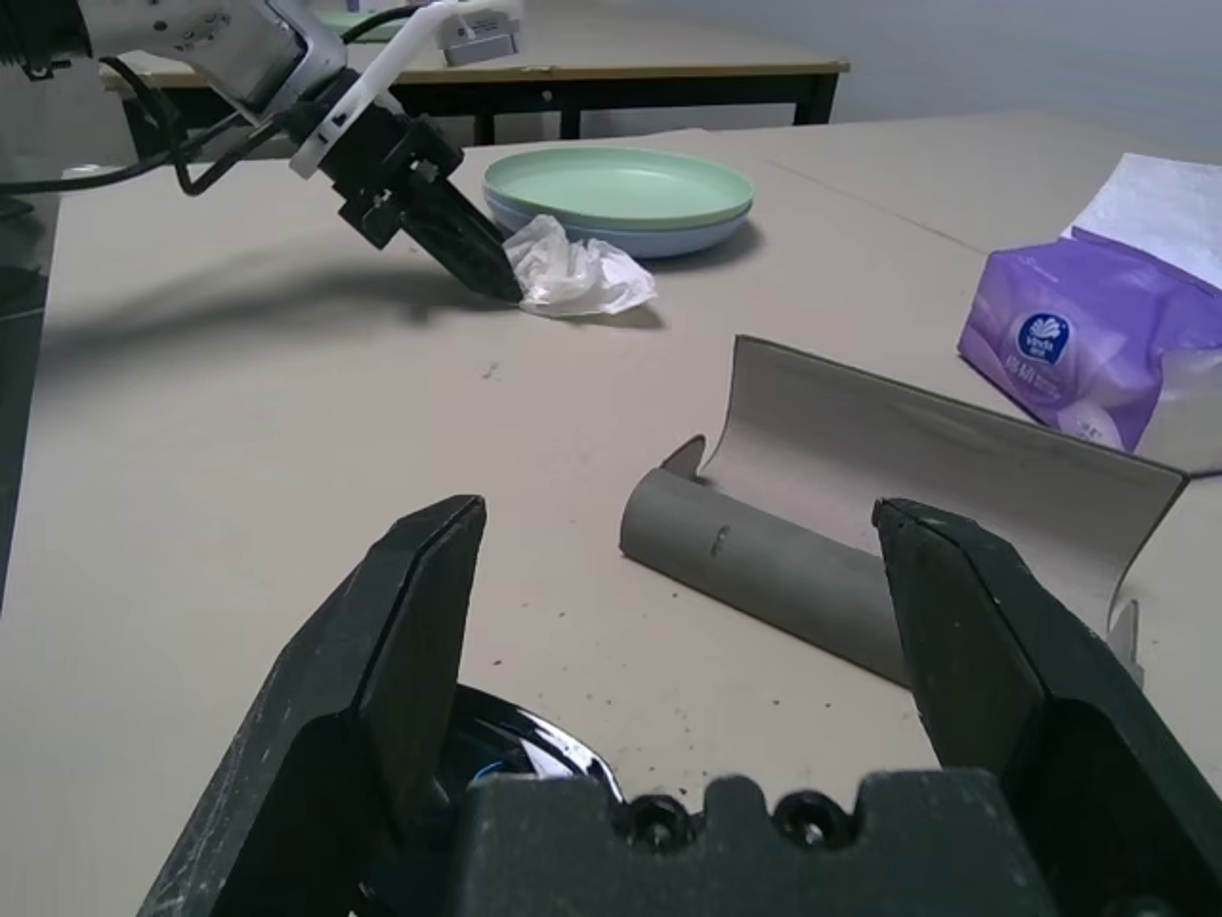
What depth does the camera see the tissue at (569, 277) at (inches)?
15.8 in
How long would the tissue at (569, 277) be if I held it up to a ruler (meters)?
0.078 m
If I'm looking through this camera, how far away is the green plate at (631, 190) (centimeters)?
56.5 cm
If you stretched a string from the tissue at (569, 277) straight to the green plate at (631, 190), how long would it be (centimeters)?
19.7 cm
